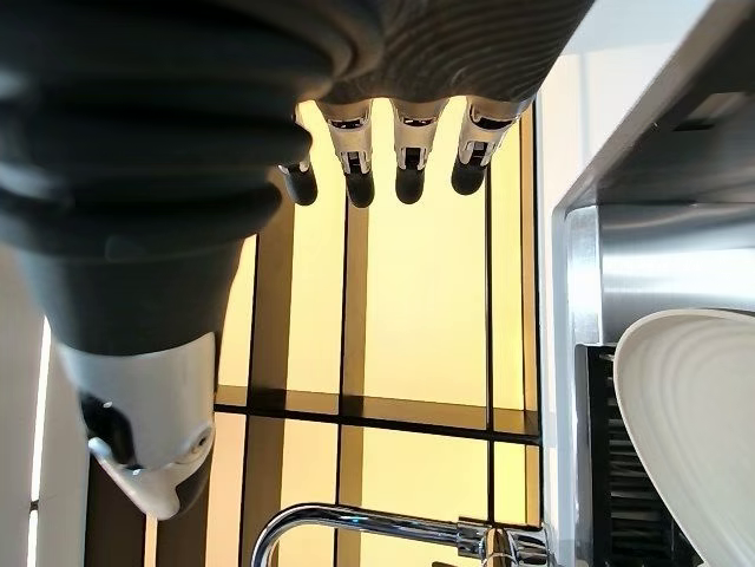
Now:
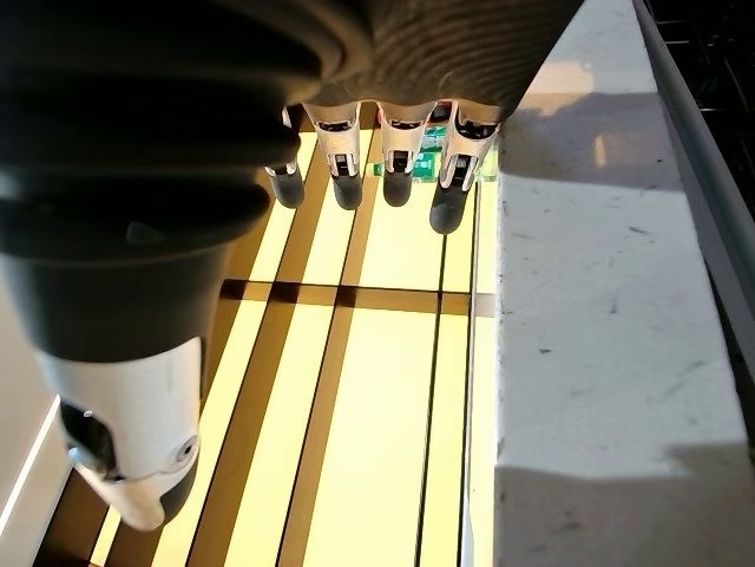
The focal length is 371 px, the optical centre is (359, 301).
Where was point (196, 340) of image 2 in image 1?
on the gripper
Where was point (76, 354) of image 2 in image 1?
on the gripper
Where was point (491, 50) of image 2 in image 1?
on the gripper
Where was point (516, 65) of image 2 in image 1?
on the gripper
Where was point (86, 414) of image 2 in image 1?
on the gripper
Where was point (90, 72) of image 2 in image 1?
on the gripper
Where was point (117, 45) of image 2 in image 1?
on the gripper
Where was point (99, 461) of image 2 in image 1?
on the gripper
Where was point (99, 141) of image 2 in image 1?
on the gripper
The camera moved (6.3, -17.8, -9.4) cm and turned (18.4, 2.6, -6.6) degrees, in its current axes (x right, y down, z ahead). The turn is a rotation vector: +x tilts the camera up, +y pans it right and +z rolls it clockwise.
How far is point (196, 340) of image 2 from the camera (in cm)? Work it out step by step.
In image 1: it moves with the camera, so can't triangulate
Estimated depth ≈ 7.3 cm
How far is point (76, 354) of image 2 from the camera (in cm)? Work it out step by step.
In image 1: it moves with the camera, so can't triangulate
Estimated depth ≈ 6.3 cm
